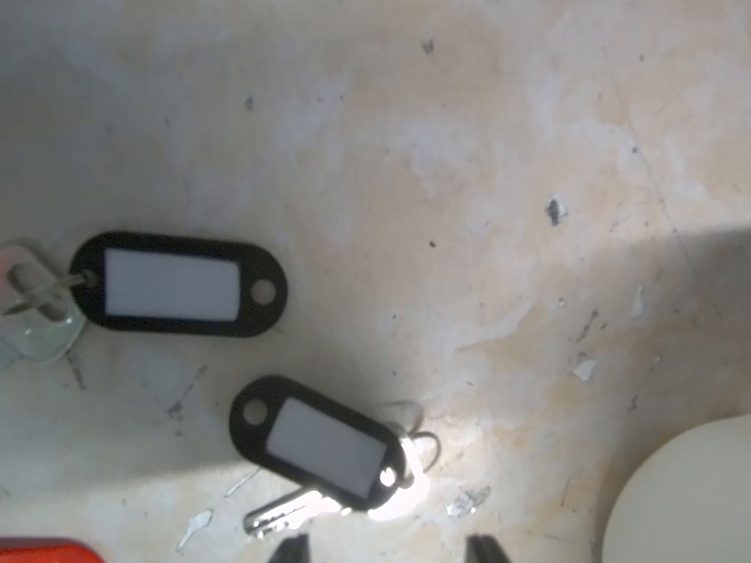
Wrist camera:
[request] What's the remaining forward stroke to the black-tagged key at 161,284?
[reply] 0.033 metres
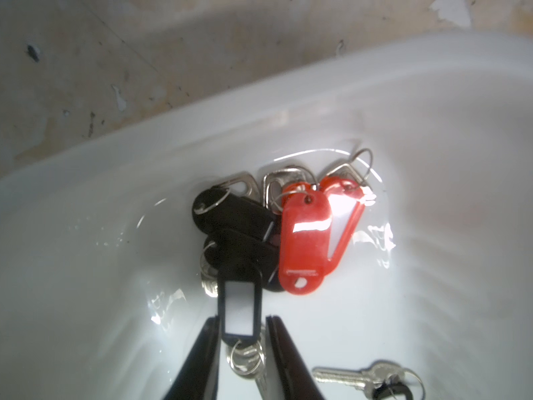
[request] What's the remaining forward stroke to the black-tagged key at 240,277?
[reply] 0.009 metres
